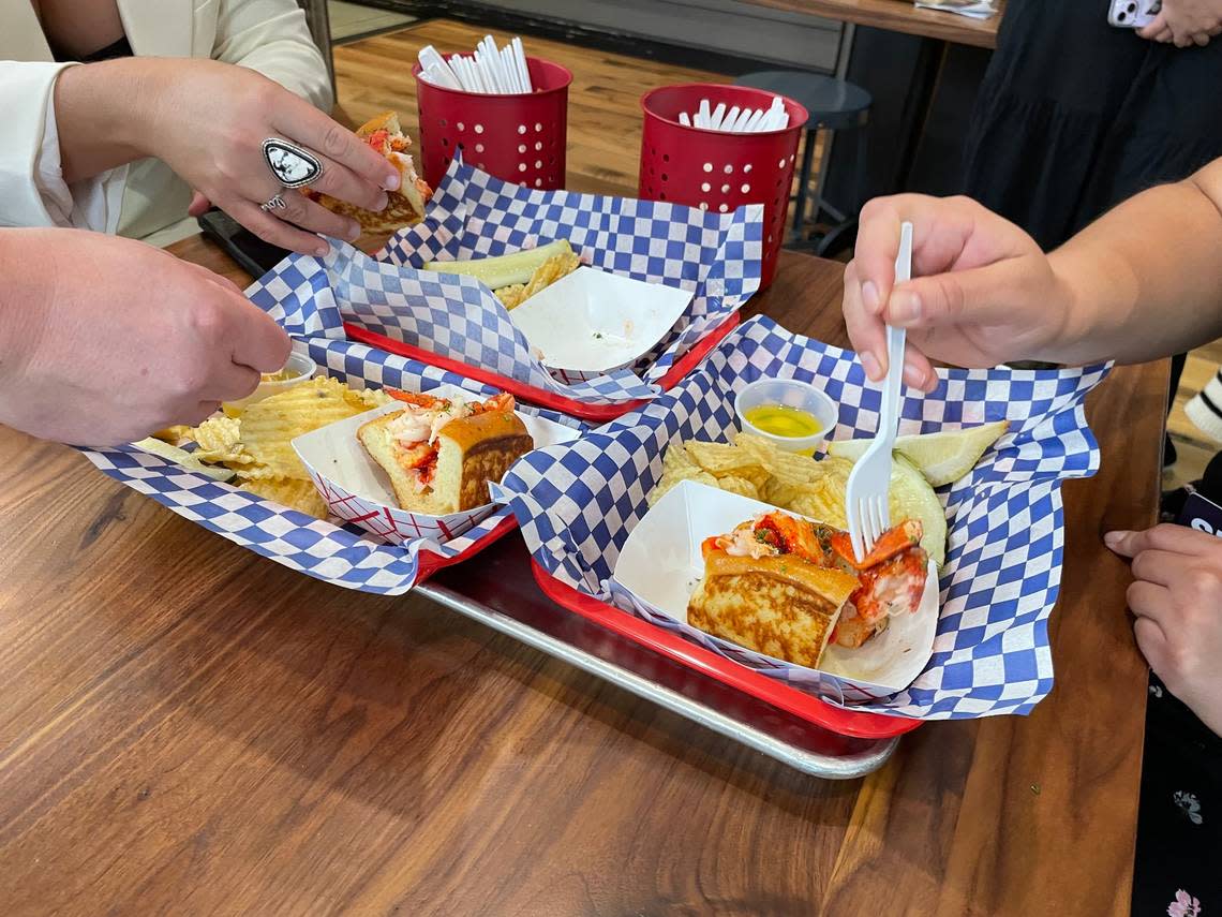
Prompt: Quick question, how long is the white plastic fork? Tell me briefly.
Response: Around 6.5 inches long.

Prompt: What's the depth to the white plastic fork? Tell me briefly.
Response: That's 22.0 inches.

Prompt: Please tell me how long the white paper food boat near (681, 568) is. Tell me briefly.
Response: 6.3 inches, roughly.

